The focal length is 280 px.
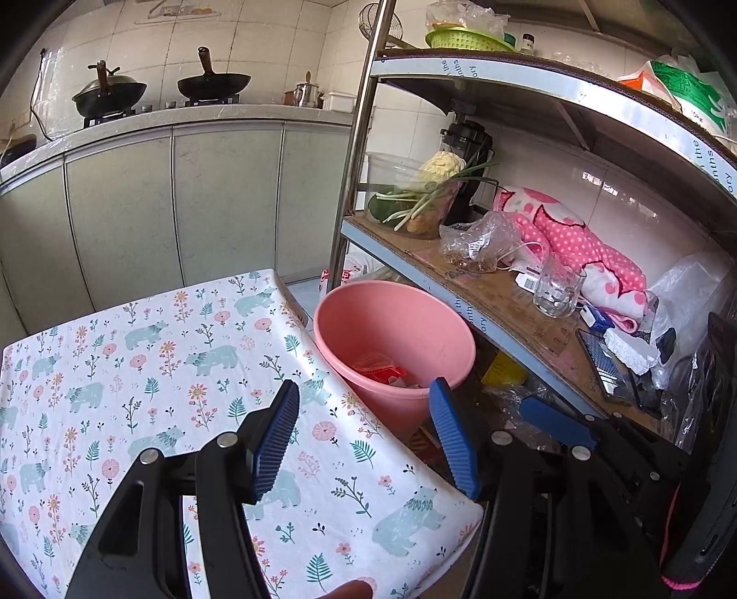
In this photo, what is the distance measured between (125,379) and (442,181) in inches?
23.83

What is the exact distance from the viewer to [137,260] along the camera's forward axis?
0.738 meters

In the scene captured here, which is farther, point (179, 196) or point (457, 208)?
point (179, 196)

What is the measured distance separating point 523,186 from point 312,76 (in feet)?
3.932

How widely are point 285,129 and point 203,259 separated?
56.0 centimetres

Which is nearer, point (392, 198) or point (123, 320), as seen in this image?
point (123, 320)

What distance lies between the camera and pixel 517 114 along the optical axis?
557 mm

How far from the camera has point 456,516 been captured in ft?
0.595

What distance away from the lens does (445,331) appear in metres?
0.444

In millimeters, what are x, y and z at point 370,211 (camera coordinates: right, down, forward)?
(8, -223, 597)

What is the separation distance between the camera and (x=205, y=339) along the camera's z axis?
1.018 ft

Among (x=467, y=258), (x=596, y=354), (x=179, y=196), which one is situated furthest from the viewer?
(x=179, y=196)

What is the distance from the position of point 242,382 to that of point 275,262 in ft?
3.125

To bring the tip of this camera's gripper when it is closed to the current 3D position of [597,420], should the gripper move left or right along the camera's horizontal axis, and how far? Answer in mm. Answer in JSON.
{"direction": "right", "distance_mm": 140}

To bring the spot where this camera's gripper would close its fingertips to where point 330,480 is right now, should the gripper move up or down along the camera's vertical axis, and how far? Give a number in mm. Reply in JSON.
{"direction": "down", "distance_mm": 106}

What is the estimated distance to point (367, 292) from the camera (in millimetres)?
459

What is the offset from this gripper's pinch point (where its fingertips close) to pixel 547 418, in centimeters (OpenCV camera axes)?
(11.4, 3.1, 1.3)

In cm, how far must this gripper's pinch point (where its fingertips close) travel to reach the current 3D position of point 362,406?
15.3

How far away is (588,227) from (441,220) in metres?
0.389

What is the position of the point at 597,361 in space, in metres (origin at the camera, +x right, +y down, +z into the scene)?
(0.357, 0.075, 0.328)

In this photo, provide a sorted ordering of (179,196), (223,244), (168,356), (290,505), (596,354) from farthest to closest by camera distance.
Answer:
1. (223,244)
2. (179,196)
3. (596,354)
4. (168,356)
5. (290,505)

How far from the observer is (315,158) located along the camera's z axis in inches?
38.19

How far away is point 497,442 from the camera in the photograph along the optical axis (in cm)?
7.3

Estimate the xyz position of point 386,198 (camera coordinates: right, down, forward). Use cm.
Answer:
(4.2, -23.9, 55.5)

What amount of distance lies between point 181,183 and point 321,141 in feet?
1.777

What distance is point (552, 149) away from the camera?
53.1 cm

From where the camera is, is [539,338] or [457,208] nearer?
[539,338]
